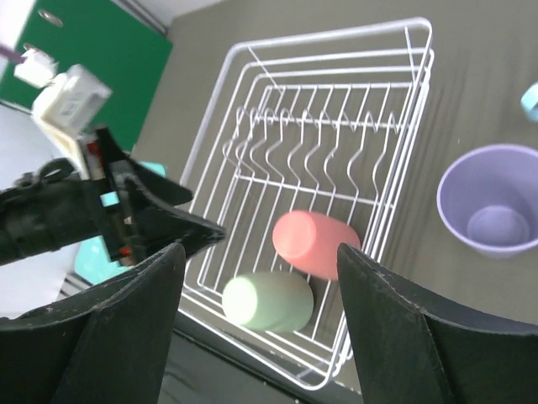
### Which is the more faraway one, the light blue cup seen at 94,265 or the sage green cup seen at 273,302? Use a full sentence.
Comparing the sage green cup seen at 273,302 and the light blue cup seen at 94,265, the more distant object is the light blue cup.

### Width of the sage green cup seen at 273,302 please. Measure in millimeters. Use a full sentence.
The breadth of the sage green cup seen at 273,302 is about 66mm.

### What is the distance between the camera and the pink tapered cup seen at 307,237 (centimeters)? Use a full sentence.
Looking through the camera, the pink tapered cup seen at 307,237 is about 33.6cm away.

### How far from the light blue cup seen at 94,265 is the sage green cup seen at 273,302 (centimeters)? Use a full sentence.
The segment joining the sage green cup seen at 273,302 and the light blue cup seen at 94,265 has a length of 58.0cm.

